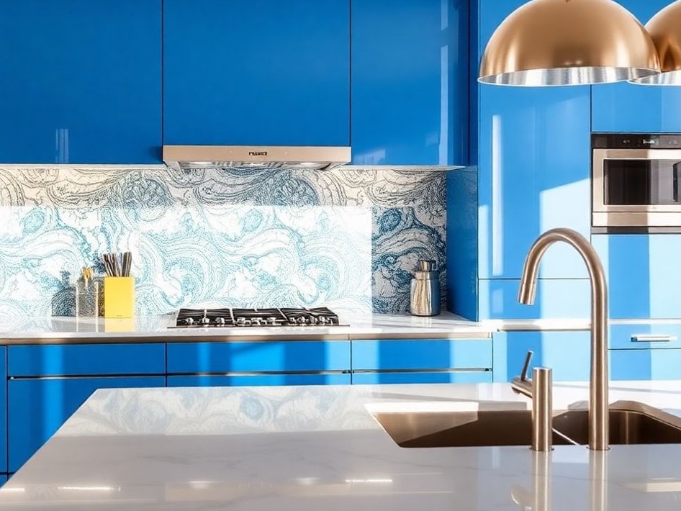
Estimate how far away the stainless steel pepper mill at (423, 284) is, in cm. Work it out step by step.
Opposite edges: (425, 259), (425, 316)
Actual size ≈ 25.4 cm
Size in the image = 316 - 259 = 57 px
Focal length ≈ 850 px
Depth = focal length · actual size / size in the image = 850 · 25.4 / 57 = 378.8 cm
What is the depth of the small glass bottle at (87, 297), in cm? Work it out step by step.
Opposite edges: (94, 276), (94, 317)
Actual size ≈ 18.6 cm
Size in the image = 317 - 276 = 41 px
Depth = focal length · actual size / size in the image = 850 · 18.6 / 41 = 385.6 cm
